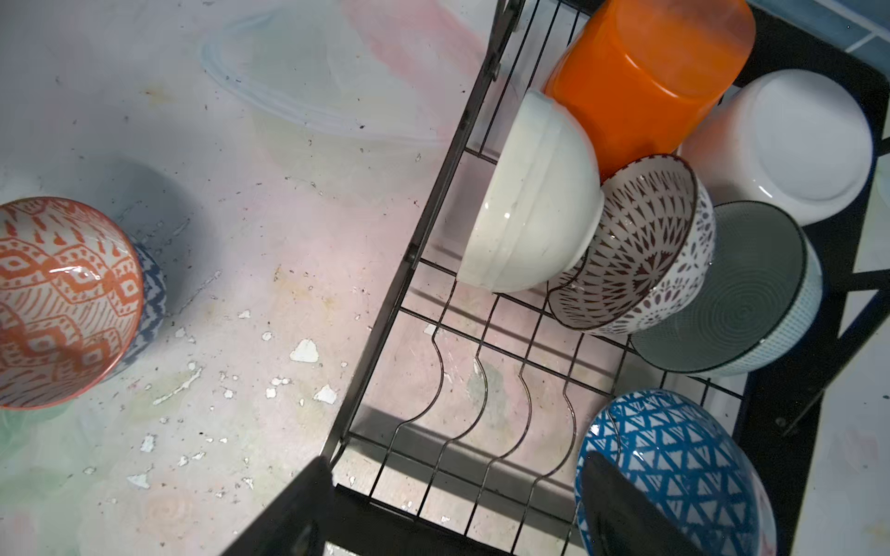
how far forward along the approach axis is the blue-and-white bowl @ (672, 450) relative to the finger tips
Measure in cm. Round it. 7 centimeters
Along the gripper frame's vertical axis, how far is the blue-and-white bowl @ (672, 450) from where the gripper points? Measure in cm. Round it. 9 centimeters down
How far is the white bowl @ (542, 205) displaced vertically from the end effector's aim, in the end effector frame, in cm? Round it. 5 centimeters up
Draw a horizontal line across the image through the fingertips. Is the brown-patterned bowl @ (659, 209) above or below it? above
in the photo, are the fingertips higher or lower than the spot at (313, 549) higher
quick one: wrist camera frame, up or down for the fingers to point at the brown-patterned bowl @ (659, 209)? up
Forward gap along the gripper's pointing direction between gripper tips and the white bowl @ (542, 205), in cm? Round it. 10 centimeters
